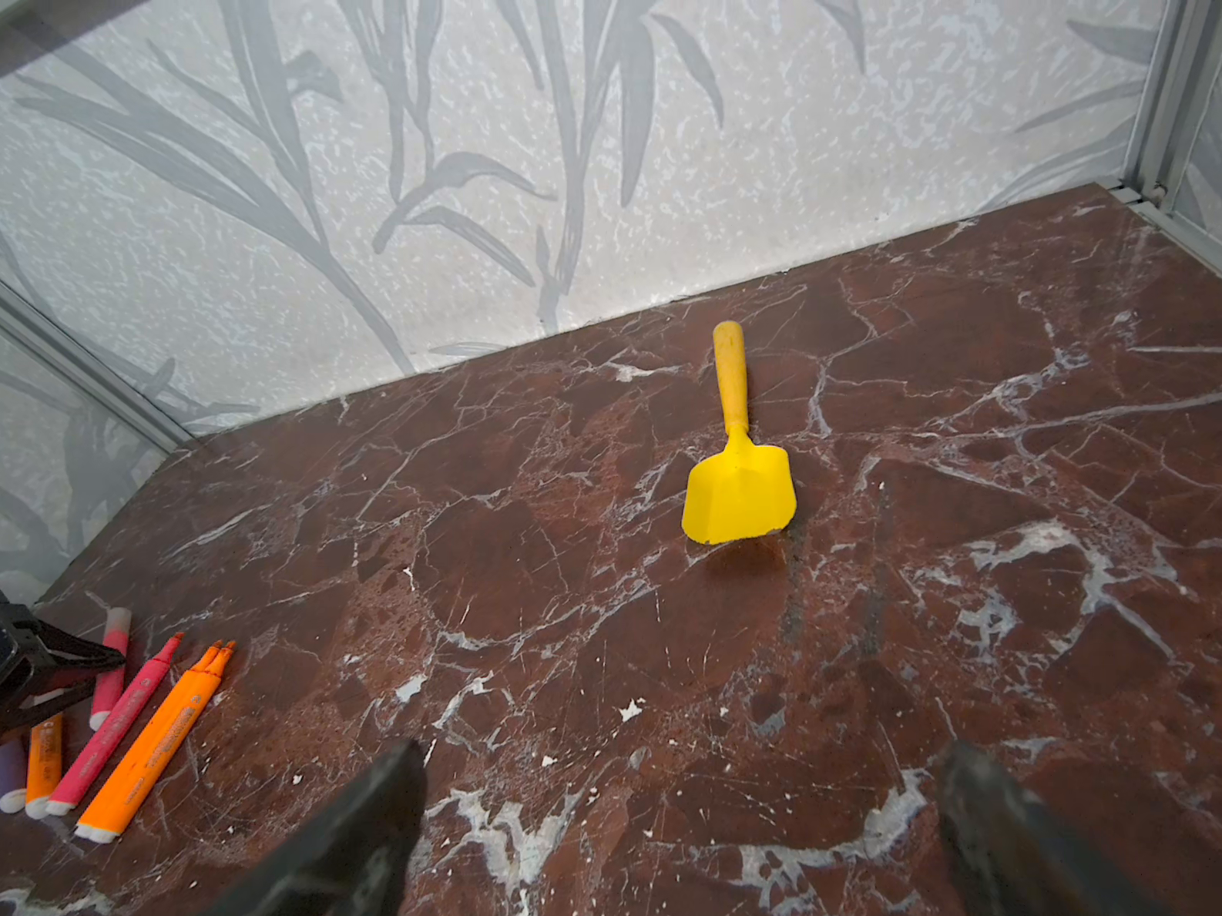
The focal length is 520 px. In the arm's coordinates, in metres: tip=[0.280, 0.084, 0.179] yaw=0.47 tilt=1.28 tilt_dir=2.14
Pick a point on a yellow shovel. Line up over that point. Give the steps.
Yellow shovel: pixel (743, 498)
Where the gripper would land: (806, 911)
Offset right in the image ≈ -0.002 m
Offset up in the image ≈ 0.194 m
Image right, in the arm's axes = (cos(yaw), sin(yaw)) = (cos(0.47), sin(0.47)) = (0.892, 0.453)
Image up, in the arm's axes = (-sin(yaw), cos(yaw)) = (-0.453, 0.892)
Move = offset right · image right + offset up · image up = -0.002 · (0.892, 0.453) + 0.194 · (-0.453, 0.892) = (-0.090, 0.172) m
Target = tip + move = (0.280, 0.084) + (-0.090, 0.172) = (0.190, 0.256) m
Distance to move = √((-0.090)² + 0.172²) = 0.194 m
Lined up already (within 0.02 m)? 0.194 ≥ 0.02, so no
